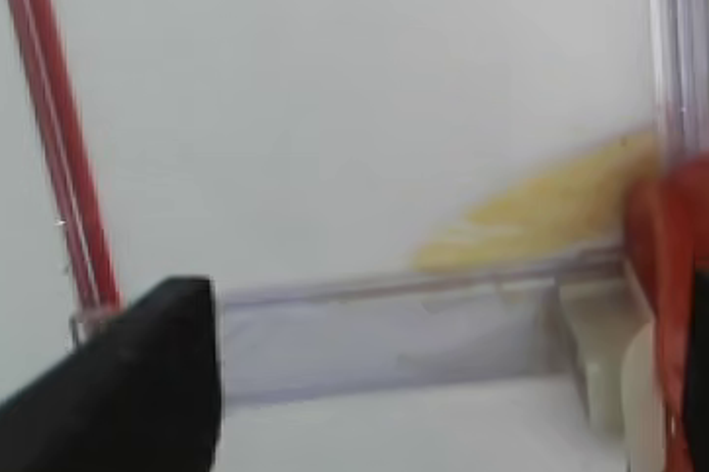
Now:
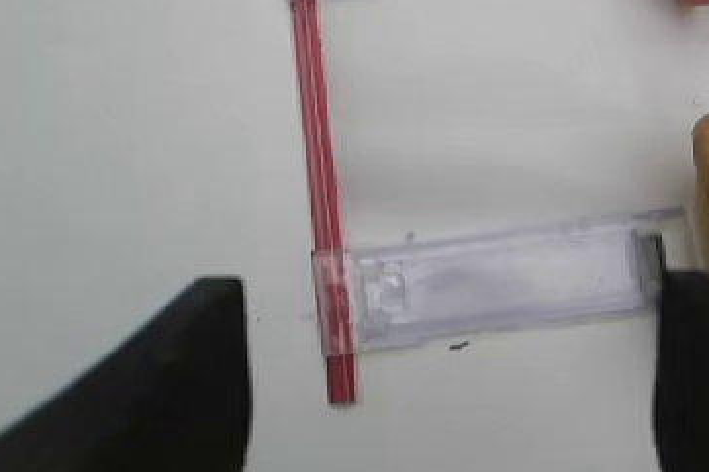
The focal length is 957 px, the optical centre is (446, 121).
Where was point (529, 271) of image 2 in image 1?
out of view
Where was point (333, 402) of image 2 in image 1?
out of view
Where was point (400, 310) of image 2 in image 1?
out of view
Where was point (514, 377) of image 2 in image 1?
out of view
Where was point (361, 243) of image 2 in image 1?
out of view
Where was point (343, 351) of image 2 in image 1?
out of view
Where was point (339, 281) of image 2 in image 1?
out of view
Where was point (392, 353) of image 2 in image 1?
out of view
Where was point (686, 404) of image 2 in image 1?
on the gripper
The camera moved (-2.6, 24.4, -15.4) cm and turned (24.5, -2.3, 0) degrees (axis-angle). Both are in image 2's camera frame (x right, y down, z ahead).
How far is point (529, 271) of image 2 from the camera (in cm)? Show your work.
Match in image 1: out of view, so can't triangulate
Depth ≈ 35.7 cm
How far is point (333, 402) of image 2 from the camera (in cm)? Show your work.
Match in image 1: out of view, so can't triangulate
Depth ≈ 35.3 cm
